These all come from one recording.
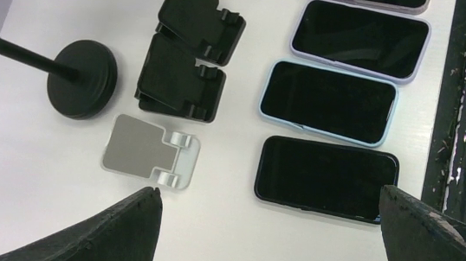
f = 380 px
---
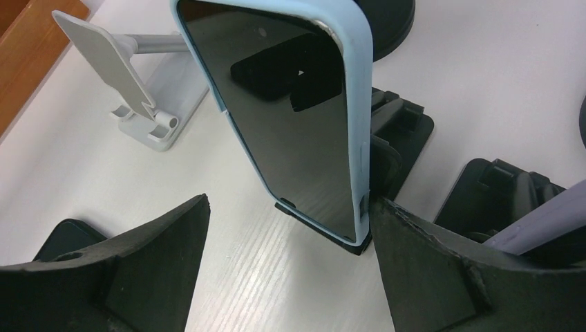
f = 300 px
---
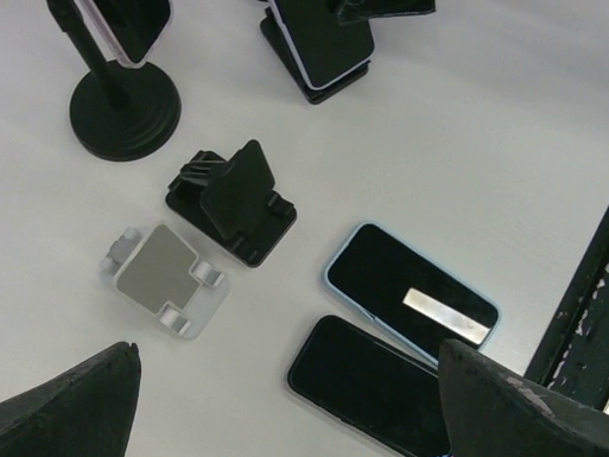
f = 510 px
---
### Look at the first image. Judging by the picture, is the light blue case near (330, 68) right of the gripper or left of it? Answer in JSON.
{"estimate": "right"}

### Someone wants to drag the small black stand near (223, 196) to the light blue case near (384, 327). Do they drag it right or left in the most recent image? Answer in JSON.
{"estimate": "right"}

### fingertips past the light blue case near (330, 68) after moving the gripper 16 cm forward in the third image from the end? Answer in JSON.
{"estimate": false}

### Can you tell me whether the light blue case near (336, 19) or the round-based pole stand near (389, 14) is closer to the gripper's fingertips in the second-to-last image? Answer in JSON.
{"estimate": "light blue case"}

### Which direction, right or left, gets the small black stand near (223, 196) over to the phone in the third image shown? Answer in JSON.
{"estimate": "right"}

